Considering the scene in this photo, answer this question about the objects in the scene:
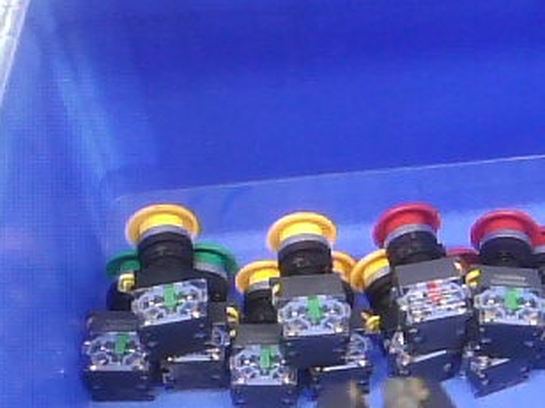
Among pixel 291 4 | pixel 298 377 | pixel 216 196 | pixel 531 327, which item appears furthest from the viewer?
pixel 216 196

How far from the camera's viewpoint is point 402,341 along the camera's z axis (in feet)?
1.44

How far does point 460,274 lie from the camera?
434mm

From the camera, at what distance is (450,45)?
50.1cm

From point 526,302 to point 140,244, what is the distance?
0.658ft

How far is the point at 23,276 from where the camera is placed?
1.264 feet

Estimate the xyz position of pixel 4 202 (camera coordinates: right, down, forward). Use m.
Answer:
(-0.109, 0.000, 0.376)

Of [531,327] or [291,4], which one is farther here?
[291,4]

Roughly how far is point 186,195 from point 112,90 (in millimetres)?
87

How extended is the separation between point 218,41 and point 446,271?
0.18 m

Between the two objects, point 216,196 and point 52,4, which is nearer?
point 52,4

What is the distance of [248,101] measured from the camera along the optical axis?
1.718 ft

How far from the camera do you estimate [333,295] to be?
429 millimetres

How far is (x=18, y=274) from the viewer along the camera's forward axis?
38.0 centimetres

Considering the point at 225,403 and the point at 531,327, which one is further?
the point at 225,403

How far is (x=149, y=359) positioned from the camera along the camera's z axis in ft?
1.46

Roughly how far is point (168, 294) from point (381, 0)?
0.644 ft

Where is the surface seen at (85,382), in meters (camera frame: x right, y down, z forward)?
(-0.093, 0.091, 0.451)

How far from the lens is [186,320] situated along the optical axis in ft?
1.40

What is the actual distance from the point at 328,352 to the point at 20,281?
146 millimetres

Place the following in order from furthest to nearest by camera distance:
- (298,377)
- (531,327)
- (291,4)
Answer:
(291,4), (298,377), (531,327)

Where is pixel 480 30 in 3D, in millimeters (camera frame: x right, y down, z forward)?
(120, -100, 496)

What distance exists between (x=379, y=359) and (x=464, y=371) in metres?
0.05
